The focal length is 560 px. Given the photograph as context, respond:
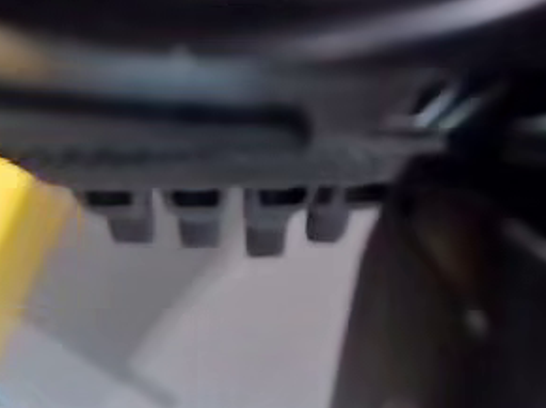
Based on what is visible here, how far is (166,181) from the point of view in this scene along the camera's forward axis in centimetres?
7.6

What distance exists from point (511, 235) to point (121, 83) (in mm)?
35

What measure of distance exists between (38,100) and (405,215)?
0.04 m

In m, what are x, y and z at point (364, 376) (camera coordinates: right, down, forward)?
(0.010, 0.019, 0.061)

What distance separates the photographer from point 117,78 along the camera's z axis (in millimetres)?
51

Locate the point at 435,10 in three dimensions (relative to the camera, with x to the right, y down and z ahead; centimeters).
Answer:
(1.2, -1.4, 4.8)

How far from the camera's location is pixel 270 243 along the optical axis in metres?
0.12

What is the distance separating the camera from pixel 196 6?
0.05m

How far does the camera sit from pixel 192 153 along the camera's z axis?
6.3cm

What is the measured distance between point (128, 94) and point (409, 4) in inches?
0.94

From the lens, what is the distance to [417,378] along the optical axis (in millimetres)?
55

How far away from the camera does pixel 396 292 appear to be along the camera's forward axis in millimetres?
58

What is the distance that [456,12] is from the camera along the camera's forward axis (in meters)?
0.05

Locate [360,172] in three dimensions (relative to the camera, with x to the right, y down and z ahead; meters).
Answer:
(0.010, -0.003, 0.069)

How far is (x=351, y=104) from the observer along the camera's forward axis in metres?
0.05

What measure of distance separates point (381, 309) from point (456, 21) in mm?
27
